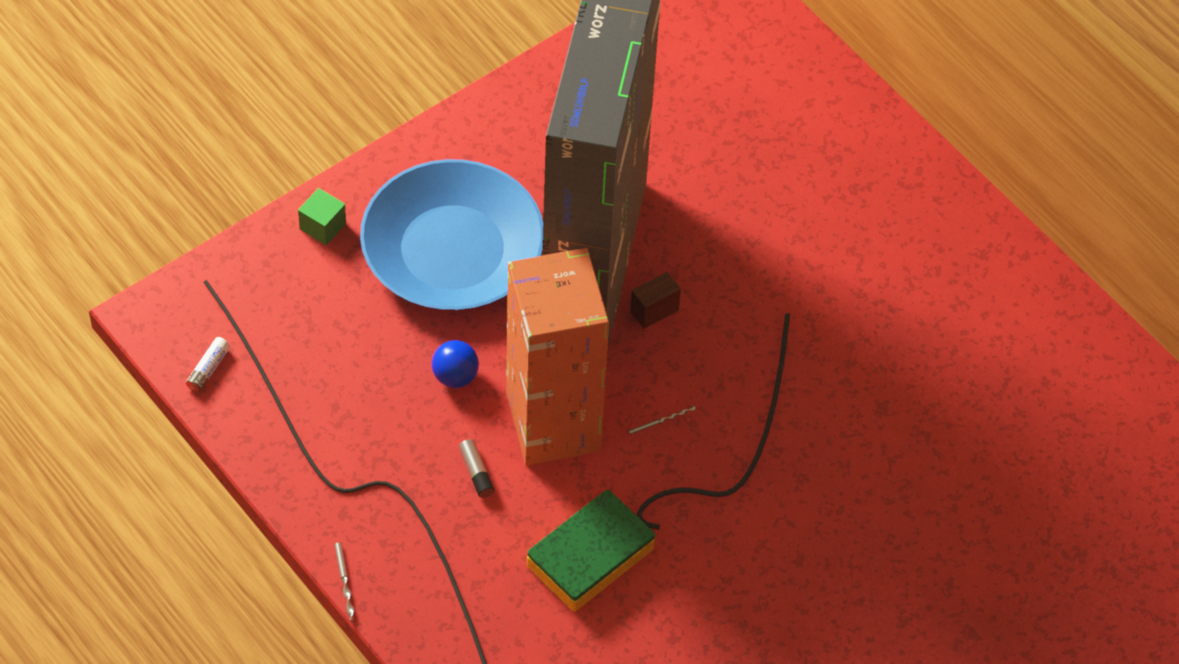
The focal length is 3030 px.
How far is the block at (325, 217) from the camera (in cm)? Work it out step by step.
Real span ≈ 3.9 cm
Edges: (303, 204), (341, 227)
Span in pixels = sqrt((341 - 303)^2 + (227 - 204)^2) = 44 px
Depth = focal length * real span / span in pixels = 3030 * 3.9 / 44 = 268.6 cm
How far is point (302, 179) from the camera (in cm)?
351.6
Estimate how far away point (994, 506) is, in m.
2.509
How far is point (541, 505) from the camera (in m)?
2.497
